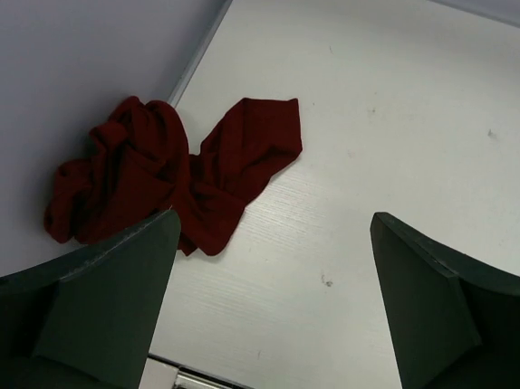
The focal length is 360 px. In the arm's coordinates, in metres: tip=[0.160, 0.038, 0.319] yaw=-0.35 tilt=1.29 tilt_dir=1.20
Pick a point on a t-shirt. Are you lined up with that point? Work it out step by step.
T-shirt: at (172, 181)
Where the gripper would land if lowered straight down: (260, 291)
Error right in the picture ~ -0.113 m
Error up in the picture ~ 0.122 m
Picture right, in the arm's axes = (cos(yaw), sin(yaw)) = (cos(-0.35), sin(-0.35)) = (0.939, -0.343)
Picture up, in the arm's axes = (-sin(yaw), cos(yaw)) = (0.343, 0.939)
Move = error right * picture right + error up * picture up = -0.113 * (0.939, -0.343) + 0.122 * (0.343, 0.939) = (-0.064, 0.153) m
Target = tip + move = (0.160, 0.038) + (-0.064, 0.153) = (0.096, 0.191) m
Distance to move = sqrt((-0.064)**2 + 0.153**2) = 0.166 m
Lined up (within 0.02 m)? 0.166 >= 0.02, so no
